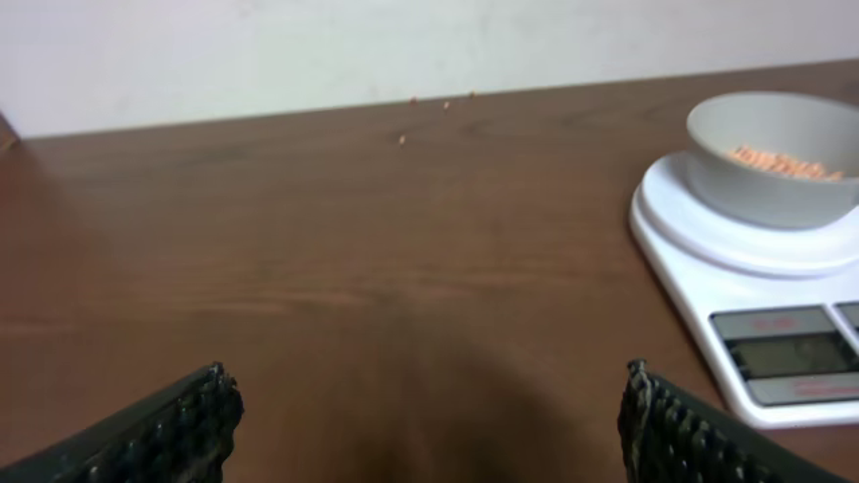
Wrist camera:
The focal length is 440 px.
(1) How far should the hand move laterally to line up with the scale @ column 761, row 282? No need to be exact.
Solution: 20 centimeters right
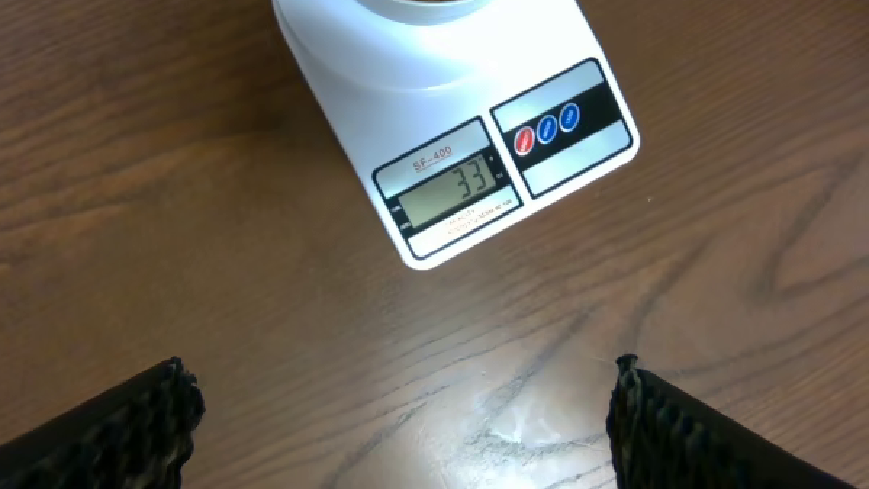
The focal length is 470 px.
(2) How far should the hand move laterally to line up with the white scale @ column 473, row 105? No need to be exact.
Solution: 4 centimeters right
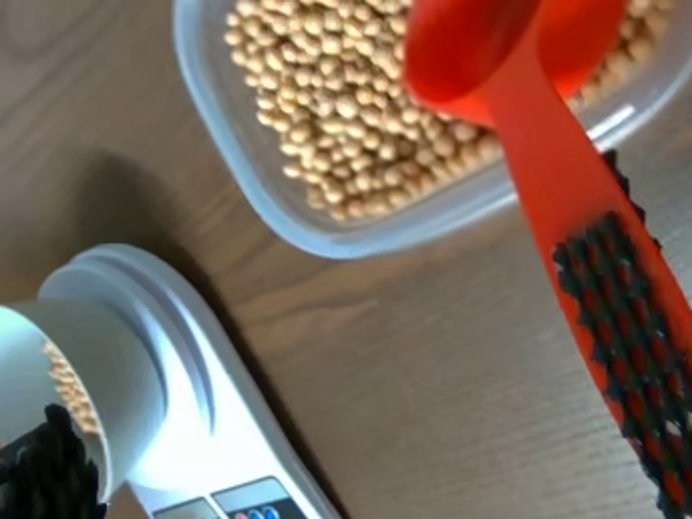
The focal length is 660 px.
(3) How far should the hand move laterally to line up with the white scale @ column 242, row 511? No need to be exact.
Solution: 9 centimeters left
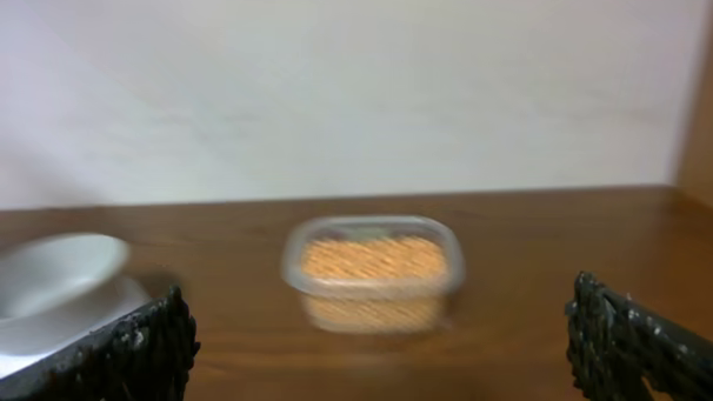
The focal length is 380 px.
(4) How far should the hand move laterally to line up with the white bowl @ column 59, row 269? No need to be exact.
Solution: 30 centimeters left
